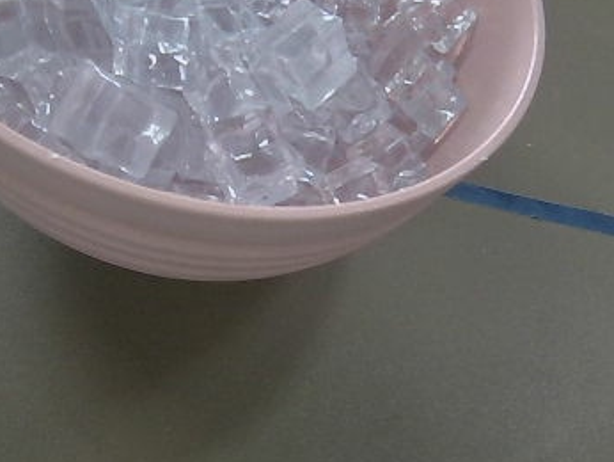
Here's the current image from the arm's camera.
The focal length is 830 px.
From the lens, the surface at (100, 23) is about 0.258 m away.
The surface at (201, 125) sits 0.251 m from the camera.
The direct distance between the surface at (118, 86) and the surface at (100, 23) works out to 0.034 m.
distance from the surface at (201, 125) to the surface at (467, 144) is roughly 0.080 m
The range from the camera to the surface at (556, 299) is 0.331 m.
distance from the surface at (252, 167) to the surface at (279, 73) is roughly 0.033 m
